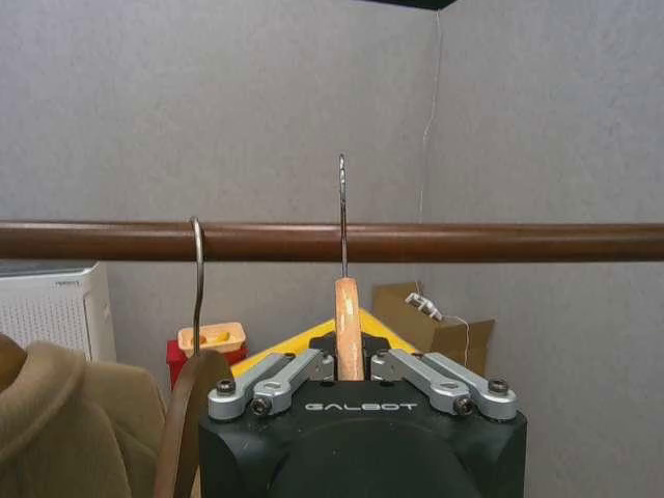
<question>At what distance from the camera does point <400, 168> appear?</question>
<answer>~5.3 feet</answer>
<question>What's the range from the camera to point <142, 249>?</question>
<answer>~0.8 feet</answer>
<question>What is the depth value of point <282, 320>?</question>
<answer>~5.1 feet</answer>
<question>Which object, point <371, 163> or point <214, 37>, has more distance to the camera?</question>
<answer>point <371, 163></answer>
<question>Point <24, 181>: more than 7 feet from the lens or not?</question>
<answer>no</answer>
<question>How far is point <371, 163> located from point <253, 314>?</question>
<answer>~2.4 feet</answer>
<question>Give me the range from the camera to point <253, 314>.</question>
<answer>~5.0 feet</answer>
